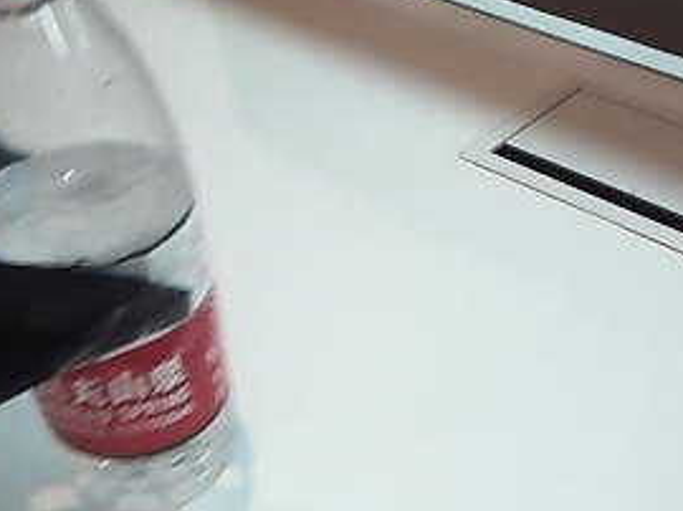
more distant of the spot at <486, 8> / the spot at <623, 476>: spot at <486, 8>
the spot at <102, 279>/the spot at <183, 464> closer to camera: spot at <102, 279>
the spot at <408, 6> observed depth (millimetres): 837
